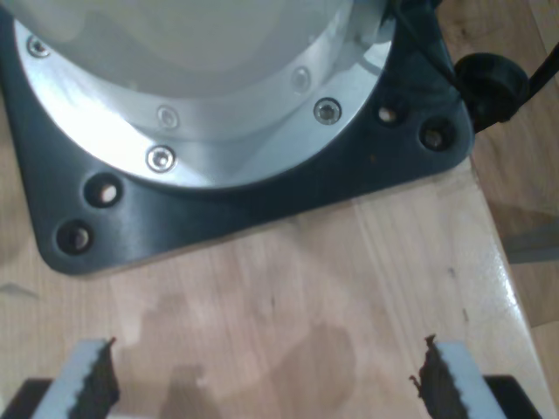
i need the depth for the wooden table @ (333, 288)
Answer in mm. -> Roughly 175 mm.
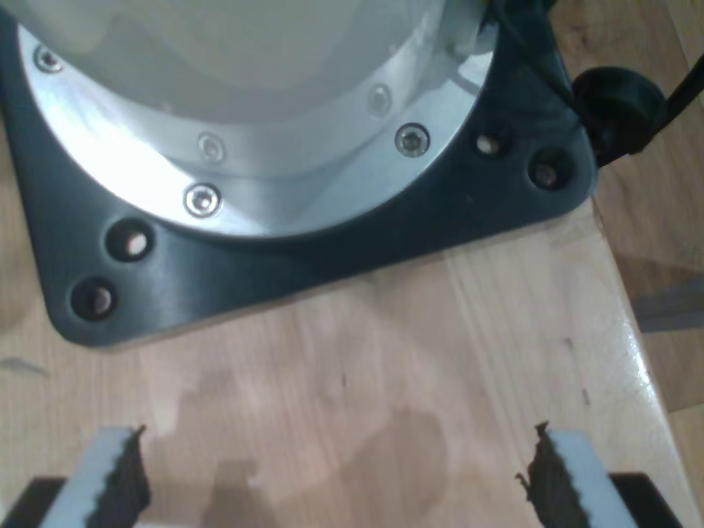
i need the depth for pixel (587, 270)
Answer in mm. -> Roughly 177 mm.
